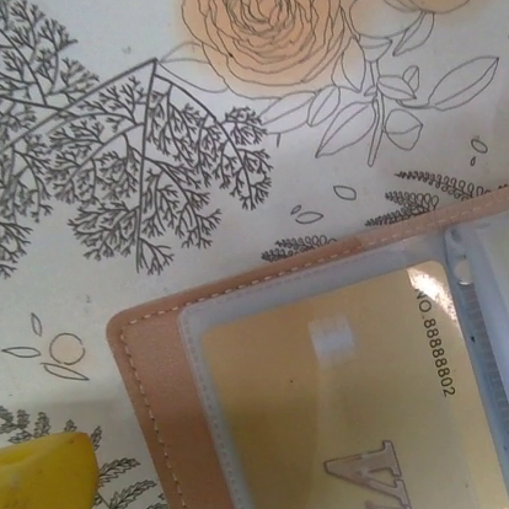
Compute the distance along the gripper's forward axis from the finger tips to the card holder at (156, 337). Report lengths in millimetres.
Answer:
Approximately 18 millimetres.
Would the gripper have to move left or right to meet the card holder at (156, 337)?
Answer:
Left.
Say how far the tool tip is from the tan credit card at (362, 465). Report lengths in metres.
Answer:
Approximately 0.013 metres.
